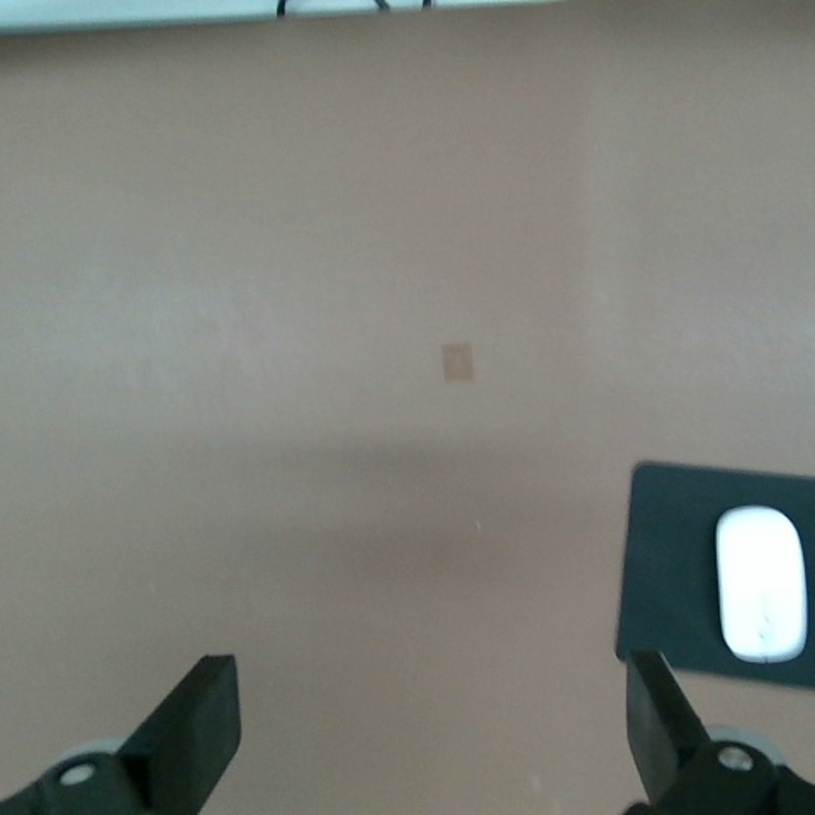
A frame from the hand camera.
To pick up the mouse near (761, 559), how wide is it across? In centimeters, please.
6 centimeters
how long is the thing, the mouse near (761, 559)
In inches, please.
5 inches
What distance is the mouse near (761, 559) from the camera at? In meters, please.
0.49 meters
